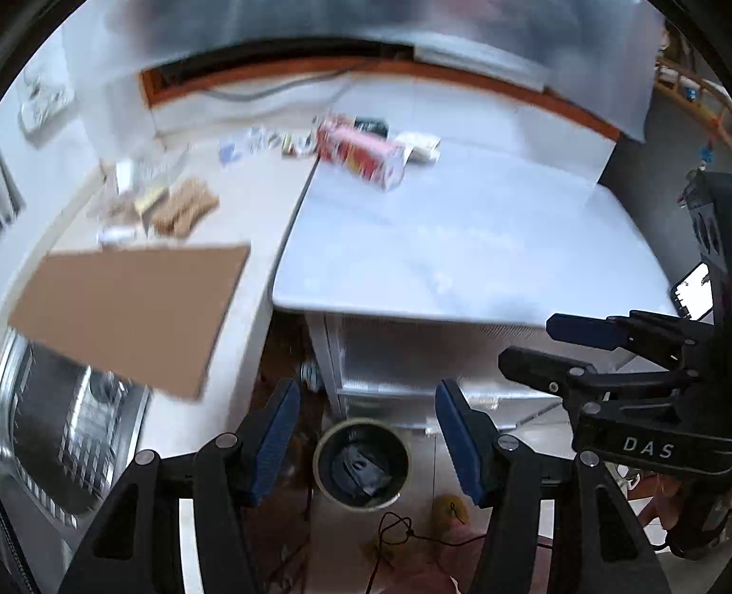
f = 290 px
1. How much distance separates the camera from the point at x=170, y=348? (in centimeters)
About 20.5 centimetres.
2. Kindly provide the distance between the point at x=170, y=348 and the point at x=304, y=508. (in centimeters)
About 59.2 centimetres.
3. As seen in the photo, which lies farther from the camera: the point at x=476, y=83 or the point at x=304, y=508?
The point at x=304, y=508.
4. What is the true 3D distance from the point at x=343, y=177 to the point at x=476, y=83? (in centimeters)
About 29.4 centimetres.
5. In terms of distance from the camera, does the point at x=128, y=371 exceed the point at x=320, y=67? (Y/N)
N.
